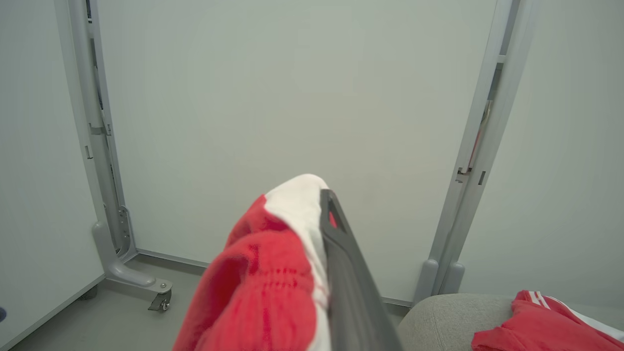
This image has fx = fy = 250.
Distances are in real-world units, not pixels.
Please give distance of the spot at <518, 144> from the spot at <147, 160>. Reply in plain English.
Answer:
I'd say 1030 millimeters.
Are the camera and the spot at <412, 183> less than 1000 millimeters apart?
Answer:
Yep.
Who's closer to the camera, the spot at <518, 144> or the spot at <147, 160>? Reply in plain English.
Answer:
Pretty sure it's the spot at <518, 144>.
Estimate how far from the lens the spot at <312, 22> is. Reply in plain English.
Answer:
It's roughly 577 millimeters from the lens.
